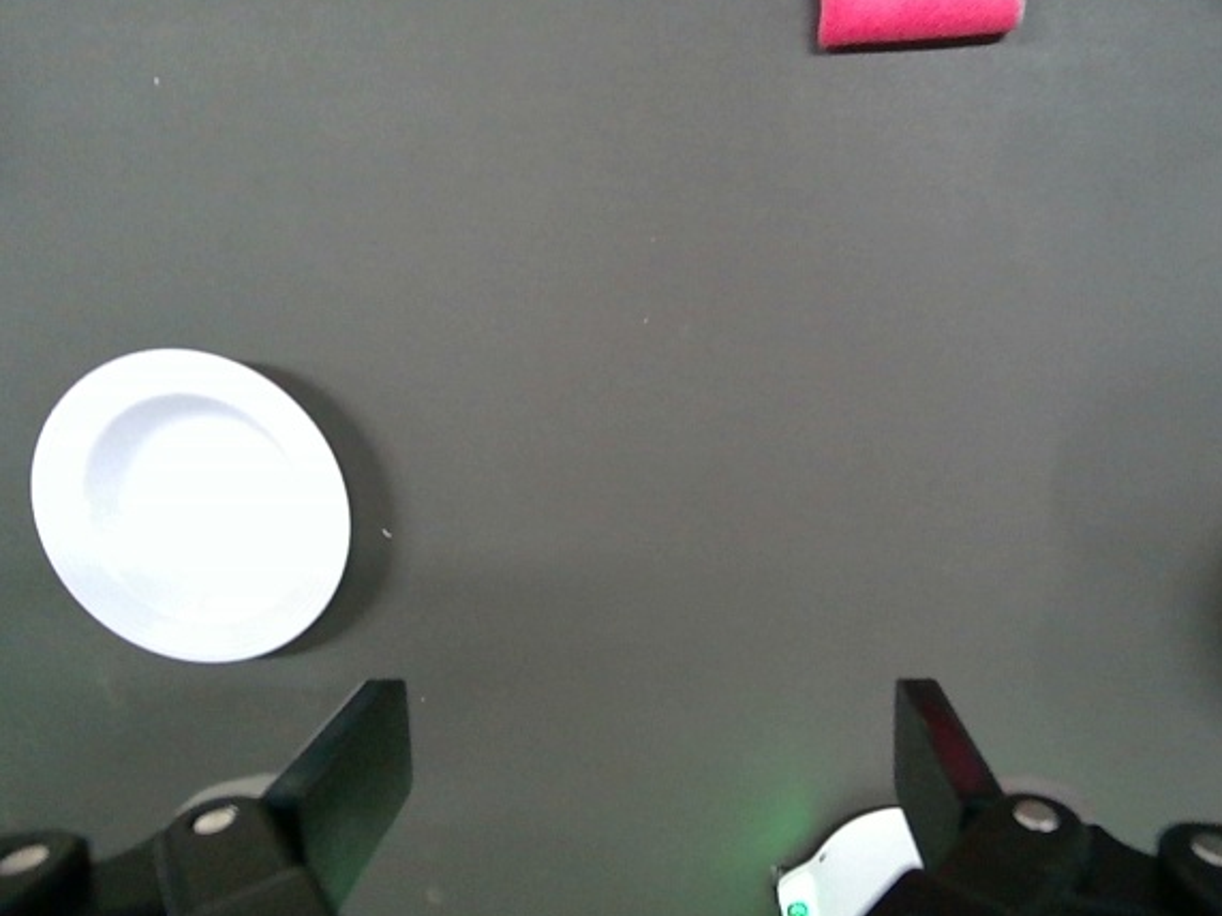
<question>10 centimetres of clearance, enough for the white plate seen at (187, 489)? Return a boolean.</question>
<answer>false</answer>
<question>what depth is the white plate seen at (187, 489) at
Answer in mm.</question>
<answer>581</answer>
